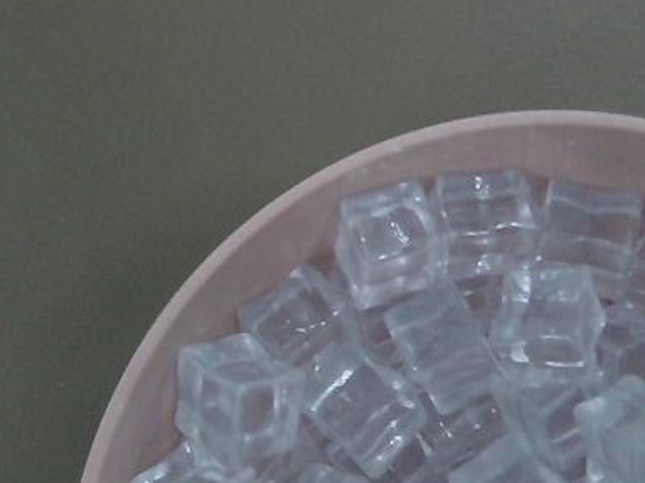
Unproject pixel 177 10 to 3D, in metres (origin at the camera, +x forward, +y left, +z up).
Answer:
(0.317, 0.056, 0.090)

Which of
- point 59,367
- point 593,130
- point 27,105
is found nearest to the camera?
point 593,130

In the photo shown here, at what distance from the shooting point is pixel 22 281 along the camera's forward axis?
0.963 ft

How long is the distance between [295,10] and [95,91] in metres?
0.083

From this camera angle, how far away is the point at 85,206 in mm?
298

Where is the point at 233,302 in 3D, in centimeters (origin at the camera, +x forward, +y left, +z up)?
(18.6, 2.1, -1.4)

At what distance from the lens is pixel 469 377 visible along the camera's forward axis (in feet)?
0.619

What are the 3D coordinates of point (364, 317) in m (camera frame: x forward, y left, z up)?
(0.192, -0.010, -0.019)

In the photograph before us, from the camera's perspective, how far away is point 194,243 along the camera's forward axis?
287 mm

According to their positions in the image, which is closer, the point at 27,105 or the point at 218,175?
the point at 218,175

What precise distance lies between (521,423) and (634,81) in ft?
0.499

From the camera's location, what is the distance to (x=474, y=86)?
28.7cm

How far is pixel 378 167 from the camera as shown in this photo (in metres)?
0.186

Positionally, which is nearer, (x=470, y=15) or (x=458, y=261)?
(x=458, y=261)

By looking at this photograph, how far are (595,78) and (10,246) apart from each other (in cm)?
22.2

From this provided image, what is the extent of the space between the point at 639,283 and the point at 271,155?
0.487 ft

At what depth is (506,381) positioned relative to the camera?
18.8 centimetres

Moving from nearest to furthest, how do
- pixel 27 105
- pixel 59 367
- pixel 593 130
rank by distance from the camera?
pixel 593 130 → pixel 59 367 → pixel 27 105

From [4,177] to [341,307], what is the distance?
6.83 inches

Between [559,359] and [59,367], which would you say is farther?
[59,367]

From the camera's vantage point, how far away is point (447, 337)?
0.625 feet

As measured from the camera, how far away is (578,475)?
18.4 centimetres

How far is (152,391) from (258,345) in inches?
1.02
